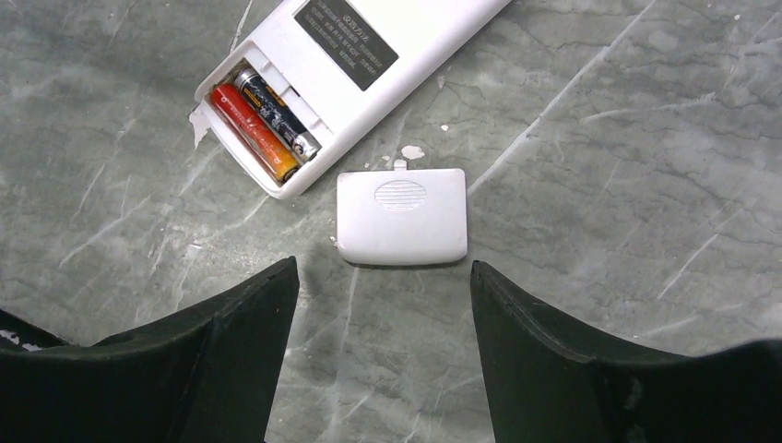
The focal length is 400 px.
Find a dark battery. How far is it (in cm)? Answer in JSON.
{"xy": [256, 91], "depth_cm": 14.7}
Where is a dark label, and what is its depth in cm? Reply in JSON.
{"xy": [329, 20], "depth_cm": 13.8}
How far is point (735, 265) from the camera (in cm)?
14.3
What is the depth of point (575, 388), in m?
0.061
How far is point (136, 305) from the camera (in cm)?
17.0
